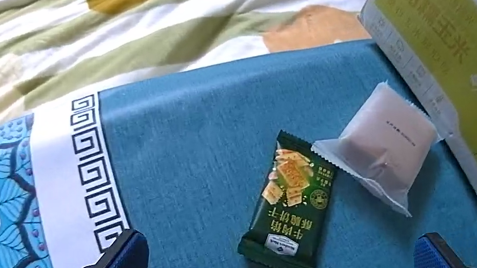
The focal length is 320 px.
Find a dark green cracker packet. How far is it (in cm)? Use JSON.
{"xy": [289, 208], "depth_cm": 21.0}
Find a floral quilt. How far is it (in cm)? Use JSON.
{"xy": [78, 0], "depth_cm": 49.2}
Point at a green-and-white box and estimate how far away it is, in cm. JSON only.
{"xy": [462, 77], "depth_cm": 23.5}
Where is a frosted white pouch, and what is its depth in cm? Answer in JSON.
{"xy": [378, 147], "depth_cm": 22.2}
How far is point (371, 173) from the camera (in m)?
0.220
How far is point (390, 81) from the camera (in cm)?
30.8
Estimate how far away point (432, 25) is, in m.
0.244
